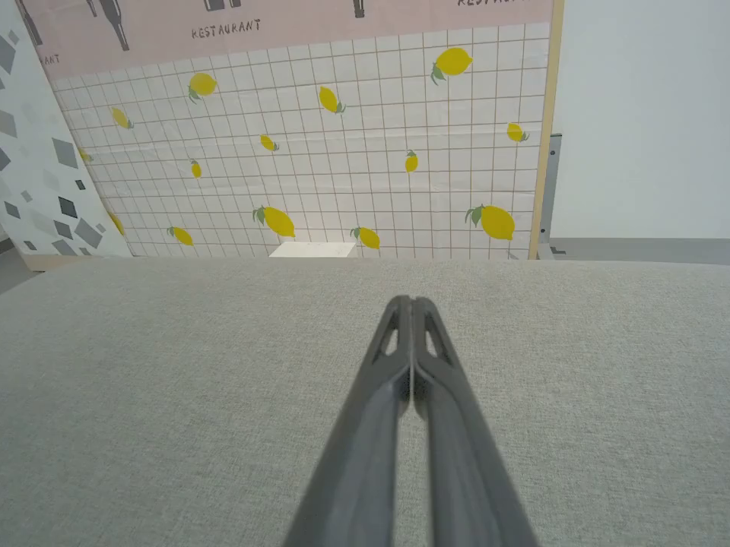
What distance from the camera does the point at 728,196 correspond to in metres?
0.856

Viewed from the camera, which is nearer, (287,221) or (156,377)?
(156,377)

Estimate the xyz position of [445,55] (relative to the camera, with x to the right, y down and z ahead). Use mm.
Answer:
(164, -443, 742)

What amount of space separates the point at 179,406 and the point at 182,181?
0.948 metres

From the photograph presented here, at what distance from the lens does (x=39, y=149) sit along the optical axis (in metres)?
1.162

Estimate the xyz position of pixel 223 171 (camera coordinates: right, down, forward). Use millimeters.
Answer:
(-375, -272, 1029)

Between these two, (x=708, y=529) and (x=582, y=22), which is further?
(x=582, y=22)

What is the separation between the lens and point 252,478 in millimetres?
230

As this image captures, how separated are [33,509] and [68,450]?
0.039 m

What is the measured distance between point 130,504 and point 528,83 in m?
0.855

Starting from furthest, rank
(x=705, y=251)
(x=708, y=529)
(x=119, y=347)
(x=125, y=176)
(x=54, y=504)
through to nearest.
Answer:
(x=125, y=176) > (x=705, y=251) > (x=119, y=347) > (x=54, y=504) > (x=708, y=529)

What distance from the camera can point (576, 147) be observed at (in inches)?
35.66

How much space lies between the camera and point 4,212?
4.463 ft

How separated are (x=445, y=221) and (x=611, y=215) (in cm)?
47.1

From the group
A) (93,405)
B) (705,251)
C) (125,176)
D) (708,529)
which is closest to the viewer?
(708,529)

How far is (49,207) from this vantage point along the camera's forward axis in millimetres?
1282

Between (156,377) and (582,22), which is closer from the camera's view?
(156,377)

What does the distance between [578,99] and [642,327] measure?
0.782 metres

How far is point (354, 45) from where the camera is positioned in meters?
0.785

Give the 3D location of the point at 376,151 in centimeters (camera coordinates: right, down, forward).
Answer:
(2.7, -28.7, 88.4)

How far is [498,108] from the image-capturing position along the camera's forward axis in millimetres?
761

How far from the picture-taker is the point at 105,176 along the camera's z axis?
1150 mm
